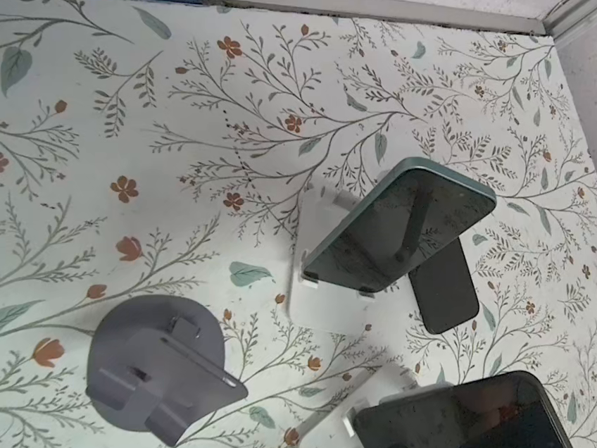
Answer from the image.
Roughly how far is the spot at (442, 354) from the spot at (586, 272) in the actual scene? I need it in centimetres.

27.0

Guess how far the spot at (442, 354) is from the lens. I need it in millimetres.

426

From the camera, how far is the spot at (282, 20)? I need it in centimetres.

45.1

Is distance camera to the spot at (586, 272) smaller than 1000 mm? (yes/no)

yes

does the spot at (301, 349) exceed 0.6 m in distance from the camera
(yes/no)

no

